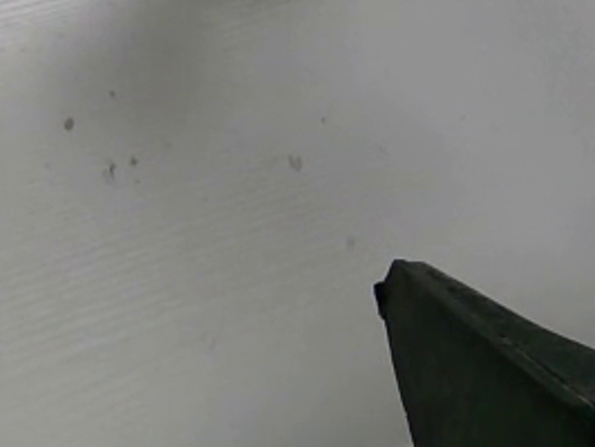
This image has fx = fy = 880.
pixel (x=184, y=195) range from camera ... 39.1 cm
closer: pixel (x=54, y=7) or pixel (x=567, y=117) ... pixel (x=54, y=7)
pixel (x=173, y=226) z distance from camera ... 38.7 cm
